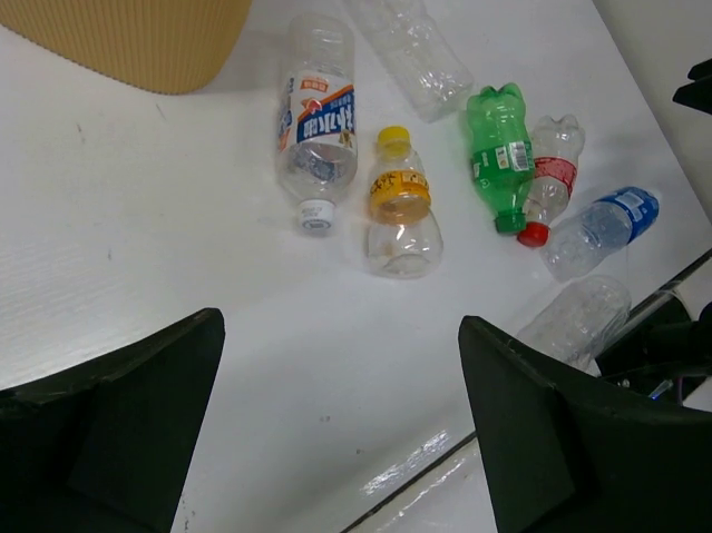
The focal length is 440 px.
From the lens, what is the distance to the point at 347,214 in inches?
16.55

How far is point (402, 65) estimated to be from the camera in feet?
1.645

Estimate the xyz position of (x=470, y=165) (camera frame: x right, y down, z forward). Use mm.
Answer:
(132, -117, 505)

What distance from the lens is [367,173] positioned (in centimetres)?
44.3

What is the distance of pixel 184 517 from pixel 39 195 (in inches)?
10.03

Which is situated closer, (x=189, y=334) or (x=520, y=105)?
(x=189, y=334)

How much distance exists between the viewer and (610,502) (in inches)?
2.49

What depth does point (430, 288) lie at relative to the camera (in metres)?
0.438

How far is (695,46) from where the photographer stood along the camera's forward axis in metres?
0.651

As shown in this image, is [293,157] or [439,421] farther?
[439,421]

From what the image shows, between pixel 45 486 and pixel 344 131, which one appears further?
pixel 344 131

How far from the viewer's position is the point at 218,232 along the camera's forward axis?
0.365 m

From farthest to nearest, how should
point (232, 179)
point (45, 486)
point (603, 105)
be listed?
point (603, 105), point (232, 179), point (45, 486)

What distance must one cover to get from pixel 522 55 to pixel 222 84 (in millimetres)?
423

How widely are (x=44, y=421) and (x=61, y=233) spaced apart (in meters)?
0.306

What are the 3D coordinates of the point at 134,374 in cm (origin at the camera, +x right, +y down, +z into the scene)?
(-4.6, 2.3, 9.1)

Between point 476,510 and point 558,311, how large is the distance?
0.783 ft

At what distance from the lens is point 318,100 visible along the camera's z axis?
36.3 centimetres

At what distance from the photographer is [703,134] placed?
67.2cm

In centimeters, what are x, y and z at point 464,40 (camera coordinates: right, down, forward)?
(13.8, -28.9, 55.9)

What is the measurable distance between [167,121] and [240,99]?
0.070 metres

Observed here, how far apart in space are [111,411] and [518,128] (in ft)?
1.562

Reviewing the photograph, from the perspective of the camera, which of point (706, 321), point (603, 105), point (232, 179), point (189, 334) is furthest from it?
point (603, 105)
